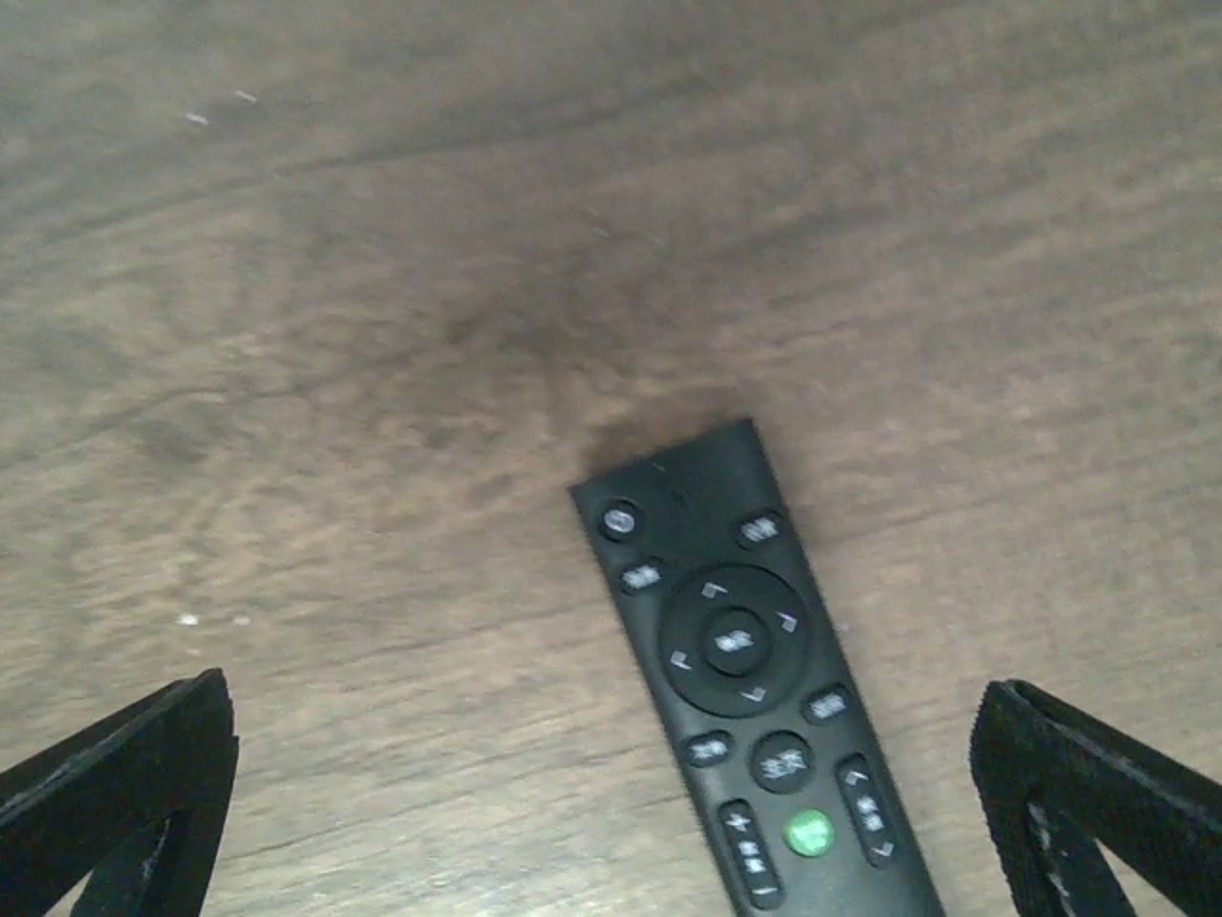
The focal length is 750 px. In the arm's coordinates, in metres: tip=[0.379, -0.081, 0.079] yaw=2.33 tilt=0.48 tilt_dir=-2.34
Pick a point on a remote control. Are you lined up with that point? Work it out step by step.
Remote control: pixel (741, 660)
Where the gripper would land: (624, 643)
Gap right in the image ≈ 0.023 m
Gap up in the image ≈ -0.002 m
Image right, in the arm's axes = (cos(yaw), sin(yaw)) = (cos(2.33), sin(2.33)) = (-0.688, 0.725)
Image up, in the arm's axes = (-sin(yaw), cos(yaw)) = (-0.725, -0.688)
Move = gap right × image right + gap up × image up = 0.023 × (-0.688, 0.725) + (-0.002) × (-0.725, -0.688) = (-0.014, 0.018) m
Goal = tip + move = (0.379, -0.081) + (-0.014, 0.018) = (0.365, -0.063) m
Distance to move = √((-0.014)² + 0.018²) = 0.023 m
Lined up (within 0.02 m)? 0.023 ≥ 0.02, so no
